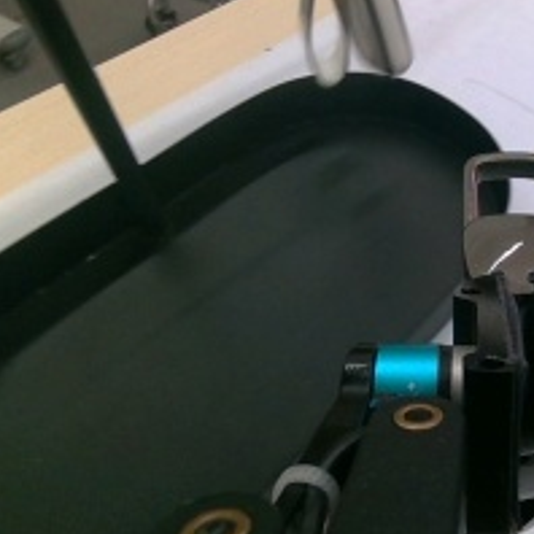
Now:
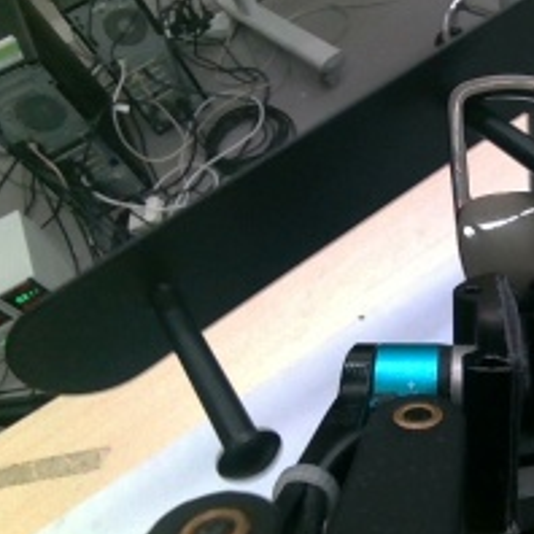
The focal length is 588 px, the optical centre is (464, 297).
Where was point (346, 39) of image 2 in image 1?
[31, 14]
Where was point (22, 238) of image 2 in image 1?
out of view
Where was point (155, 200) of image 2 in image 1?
out of view
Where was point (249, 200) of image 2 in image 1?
moved
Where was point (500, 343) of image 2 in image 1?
on the gripper
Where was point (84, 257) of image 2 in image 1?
out of view
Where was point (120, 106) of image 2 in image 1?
out of view
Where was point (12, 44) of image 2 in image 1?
out of view
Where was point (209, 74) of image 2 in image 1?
out of view
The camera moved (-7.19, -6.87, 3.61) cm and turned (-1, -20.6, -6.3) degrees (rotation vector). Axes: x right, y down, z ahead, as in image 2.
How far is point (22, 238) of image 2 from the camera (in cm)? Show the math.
Same point in image 1: out of view, so can't triangulate
Depth by eye ≈ 111.0 cm
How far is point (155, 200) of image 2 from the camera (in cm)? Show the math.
Same point in image 1: out of view, so can't triangulate
Depth by eye ≈ 127.9 cm
